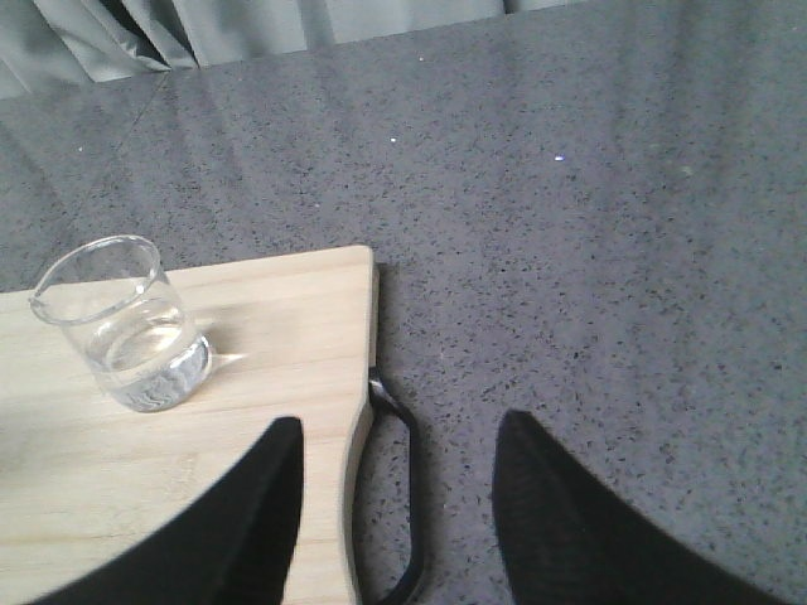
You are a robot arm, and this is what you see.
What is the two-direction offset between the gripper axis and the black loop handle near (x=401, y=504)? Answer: 0.2 centimetres to the left and 8.5 centimetres down
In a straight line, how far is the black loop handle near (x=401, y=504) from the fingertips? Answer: 12.3 centimetres
